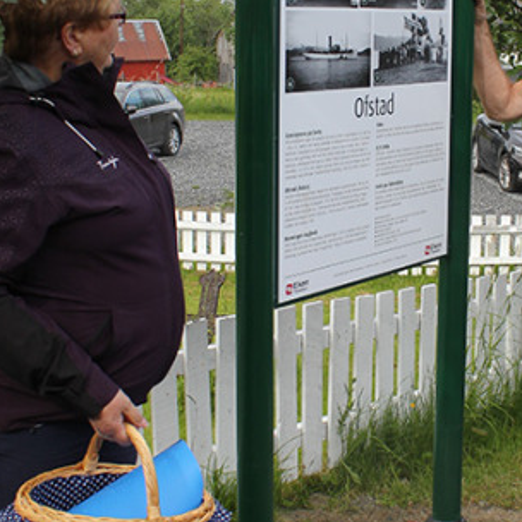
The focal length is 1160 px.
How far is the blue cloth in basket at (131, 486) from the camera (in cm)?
240.4
